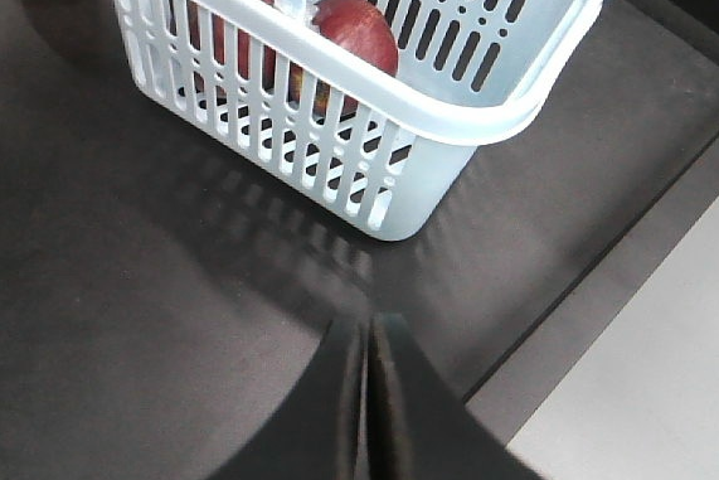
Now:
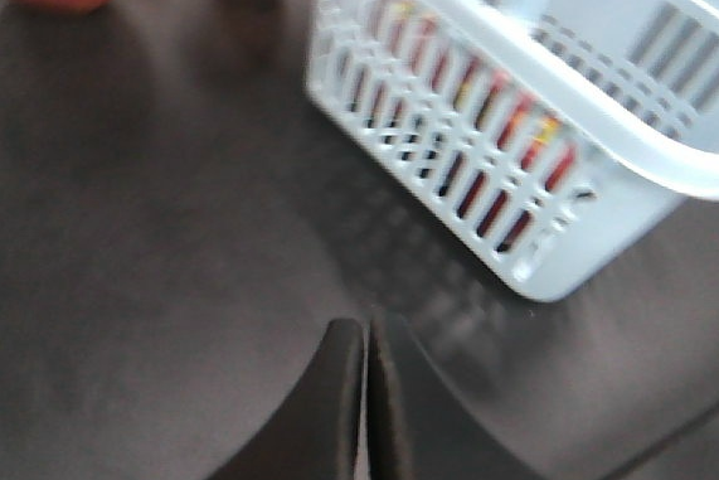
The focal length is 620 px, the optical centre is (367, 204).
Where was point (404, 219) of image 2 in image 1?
[260, 196]
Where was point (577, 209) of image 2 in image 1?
[401, 167]
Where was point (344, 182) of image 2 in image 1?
[192, 173]
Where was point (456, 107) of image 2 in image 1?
[268, 90]
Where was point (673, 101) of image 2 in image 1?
[488, 16]
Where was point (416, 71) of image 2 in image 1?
[220, 60]
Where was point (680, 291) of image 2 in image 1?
[530, 192]
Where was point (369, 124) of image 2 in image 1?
[202, 105]
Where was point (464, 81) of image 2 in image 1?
[266, 66]
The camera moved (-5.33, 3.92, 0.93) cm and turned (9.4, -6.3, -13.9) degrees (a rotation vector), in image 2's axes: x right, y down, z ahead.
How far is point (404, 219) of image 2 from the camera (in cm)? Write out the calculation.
In image 1: (260, 196)
Lens distortion: small
Corrected for the turn = (260, 196) rotated by (-9.4, 6.3, 13.9) degrees = (321, 280)
Disparity in x = 321 - 404 = -83 px
Pixels from centre = 321 - 367 = -46 px
Depth = (focal length · move right - pixels from centre · move ahead) / disparity = (620 · (-5.33) - (-46) · 0.93) / (-83) = (-3304.6 - (-42.78)) / (-83) = -3261.82 / (-83) = 39.3 cm
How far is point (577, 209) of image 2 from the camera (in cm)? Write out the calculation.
In image 1: (401, 167)
Lens distortion: small
Corrected for the turn = (401, 167) rotated by (-9.4, 6.3, 13.9) degrees = (466, 286)
Disparity in x = 466 - 577 = -111 px
Pixels from centre = 466 - 367 = 99 px
Depth = (focal length · move right - pixels from centre · move ahead) / disparity = (620 · (-5.33) - 99 · 0.93) / (-111) = (-3304.6 - 92.07) / (-111) = -3396.67 / (-111) = 30.6 cm
